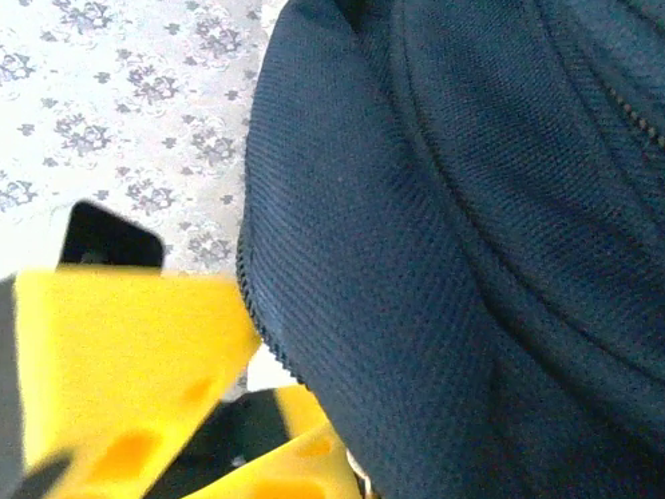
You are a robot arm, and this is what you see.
Compare the depth of the surface at x=122, y=438 and the surface at x=68, y=129. Which is farther? the surface at x=68, y=129
Compare the depth of the surface at x=581, y=315 and the surface at x=173, y=134. Which is farther? the surface at x=173, y=134
Compare the depth of the surface at x=76, y=448 and the surface at x=126, y=64. Which is farther? the surface at x=126, y=64
How far does the camera sit from the surface at x=181, y=200, in m? No need to be exact. 0.58m
